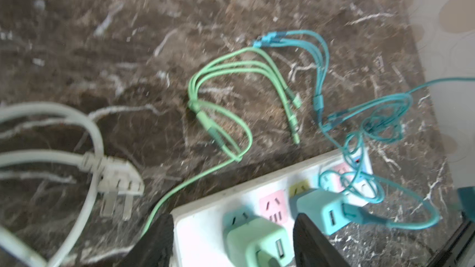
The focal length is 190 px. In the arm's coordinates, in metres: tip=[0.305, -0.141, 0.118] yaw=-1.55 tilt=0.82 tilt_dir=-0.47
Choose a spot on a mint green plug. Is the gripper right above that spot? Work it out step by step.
Mint green plug: at (256, 242)
Where the gripper would land: (184, 194)
Gap right in the picture ≈ 0.037 m
Gap up in the picture ≈ -0.025 m
Picture right, in the arm's axes = (cos(yaw), sin(yaw)) = (cos(-1.55), sin(-1.55)) = (0.021, -1.000)
Picture up, in the arm's axes = (-sin(yaw), cos(yaw)) = (1.000, 0.021)
Move = gap right × picture right + gap up × picture up = 0.037 × (0.021, -1.000) + (-0.025) × (1.000, 0.021) = (-0.024, -0.038) m
New position = tip + move = (0.305, -0.141) + (-0.024, -0.038) = (0.281, -0.179) m
Length of the move = √((-0.024)² + (-0.038)²) = 0.045 m
Lined up (within 0.02 m)? 0.045 ≥ 0.02, so no
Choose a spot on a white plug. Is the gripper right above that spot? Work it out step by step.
White plug: at (118, 173)
Where the gripper would land: (184, 194)
Gap right in the picture ≈ -0.059 m
Gap up in the picture ≈ 0.021 m
Picture right, in the arm's axes = (cos(yaw), sin(yaw)) = (cos(-1.55), sin(-1.55)) = (0.021, -1.000)
Picture up, in the arm's axes = (-sin(yaw), cos(yaw)) = (1.000, 0.021)
Move = gap right × picture right + gap up × picture up = -0.059 × (0.021, -1.000) + 0.021 × (1.000, 0.021) = (0.020, 0.059) m
New position = tip + move = (0.305, -0.141) + (0.020, 0.059) = (0.325, -0.082) m
Length of the move = √(0.020² + 0.059²) = 0.062 m
Lined up (within 0.02 m)? 0.062 ≥ 0.02, so no
